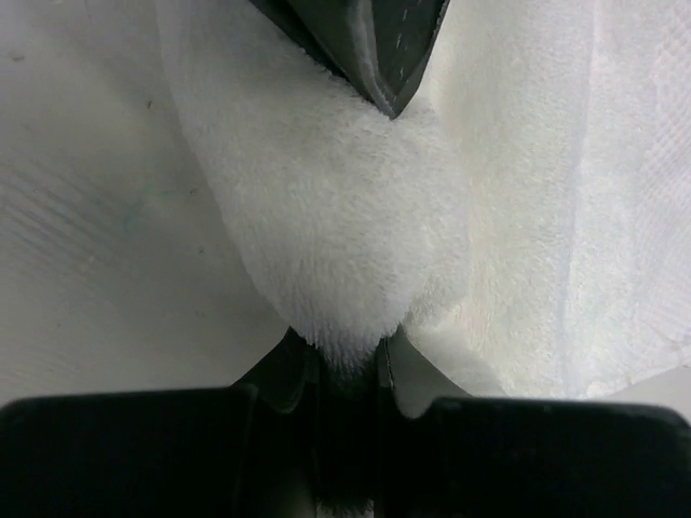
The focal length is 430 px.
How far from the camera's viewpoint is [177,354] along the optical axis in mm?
153

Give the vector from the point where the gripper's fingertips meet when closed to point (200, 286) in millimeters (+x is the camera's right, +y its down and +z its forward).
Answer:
(-53, -11, 1)

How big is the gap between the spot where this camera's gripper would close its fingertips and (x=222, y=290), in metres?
0.047

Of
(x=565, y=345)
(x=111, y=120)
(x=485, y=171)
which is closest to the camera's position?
(x=111, y=120)

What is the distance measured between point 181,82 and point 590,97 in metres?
0.141

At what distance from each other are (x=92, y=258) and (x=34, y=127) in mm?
42

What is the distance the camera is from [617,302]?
0.182m

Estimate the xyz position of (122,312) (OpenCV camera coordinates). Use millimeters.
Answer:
(-79, 16, 144)

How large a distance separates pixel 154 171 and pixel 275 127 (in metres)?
0.050

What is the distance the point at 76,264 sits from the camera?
13.7 cm

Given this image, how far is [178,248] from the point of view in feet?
0.478

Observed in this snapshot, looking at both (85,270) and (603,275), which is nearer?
(85,270)

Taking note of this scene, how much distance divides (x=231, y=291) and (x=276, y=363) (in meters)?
0.069

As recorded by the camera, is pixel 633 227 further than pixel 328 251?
Yes

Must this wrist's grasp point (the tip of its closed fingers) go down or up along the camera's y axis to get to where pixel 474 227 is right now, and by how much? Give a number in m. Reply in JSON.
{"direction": "up", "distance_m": 0.032}

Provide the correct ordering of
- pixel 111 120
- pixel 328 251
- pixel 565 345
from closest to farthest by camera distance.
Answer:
1. pixel 328 251
2. pixel 111 120
3. pixel 565 345

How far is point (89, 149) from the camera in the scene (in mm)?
131

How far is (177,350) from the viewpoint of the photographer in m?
0.153

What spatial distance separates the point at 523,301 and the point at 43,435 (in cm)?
15.9

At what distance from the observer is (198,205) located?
0.145m

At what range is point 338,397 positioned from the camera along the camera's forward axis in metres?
0.102

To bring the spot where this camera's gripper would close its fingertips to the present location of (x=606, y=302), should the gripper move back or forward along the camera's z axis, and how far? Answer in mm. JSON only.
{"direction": "forward", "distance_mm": 30}

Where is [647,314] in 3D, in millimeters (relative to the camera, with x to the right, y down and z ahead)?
(133, 22, 190)

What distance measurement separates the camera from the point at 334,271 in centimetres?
11.0

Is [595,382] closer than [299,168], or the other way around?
[299,168]

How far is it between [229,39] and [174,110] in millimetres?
34

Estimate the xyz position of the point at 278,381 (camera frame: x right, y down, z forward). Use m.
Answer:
(-0.015, 0.023, 0.083)
